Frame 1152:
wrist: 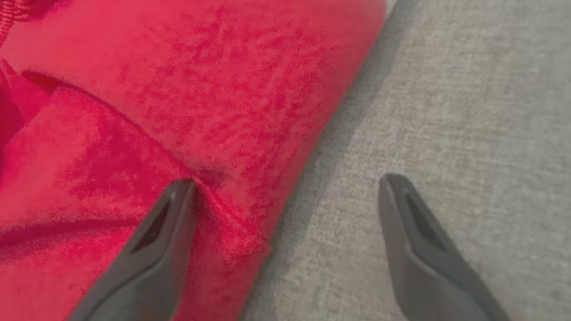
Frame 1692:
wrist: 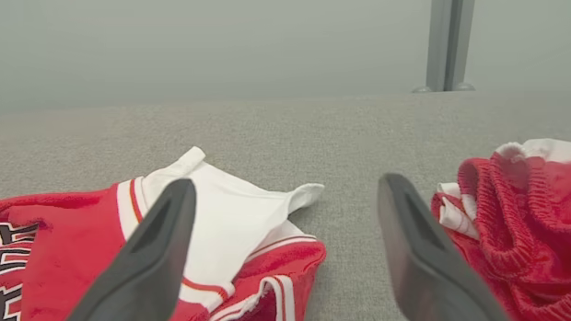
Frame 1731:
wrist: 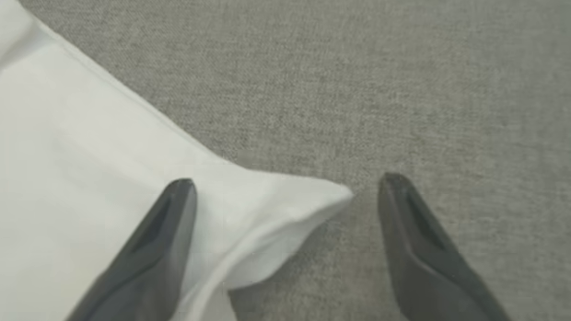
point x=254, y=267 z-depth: 101 mm.
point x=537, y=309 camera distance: 97 mm.
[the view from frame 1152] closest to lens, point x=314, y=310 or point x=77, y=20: Point x=314, y=310.
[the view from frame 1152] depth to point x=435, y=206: 92 mm.
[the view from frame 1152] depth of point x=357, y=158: 103 mm.
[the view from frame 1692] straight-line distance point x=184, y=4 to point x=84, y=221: 570 mm.
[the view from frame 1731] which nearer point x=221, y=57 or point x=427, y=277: Point x=427, y=277.
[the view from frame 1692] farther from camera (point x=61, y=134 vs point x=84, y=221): Point x=61, y=134.
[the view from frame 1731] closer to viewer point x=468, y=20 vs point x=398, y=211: Point x=398, y=211.
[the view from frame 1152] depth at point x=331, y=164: 106 mm.
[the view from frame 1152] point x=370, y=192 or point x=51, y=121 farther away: Point x=51, y=121.
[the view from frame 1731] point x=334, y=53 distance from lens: 140 mm.
